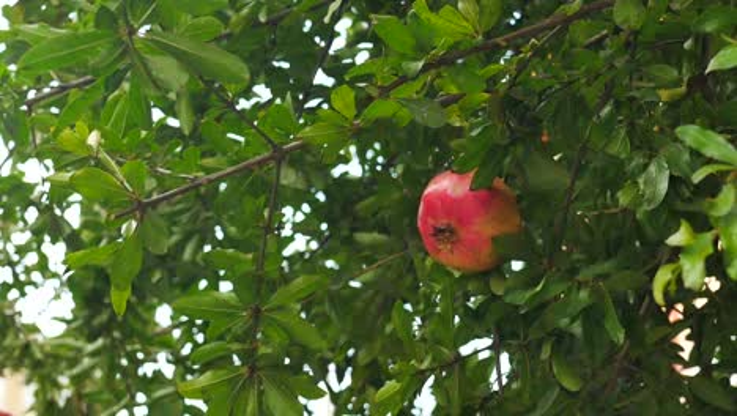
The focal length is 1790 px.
[request] Is the width of the green leaf seen at <202, 57> above 0.04 meters? True or false?
[reply] False
[request] Determine the physical width of the ripe red pomegranate seen at <465, 221>. Reply in plain English.
[reply] The ripe red pomegranate seen at <465, 221> has a width of 0.08 meters.
[request] Compute the real length of the green leaf seen at <202, 57>. Reply in plain English.
[reply] The estimate for the length of the green leaf seen at <202, 57> is 0.08 meters.
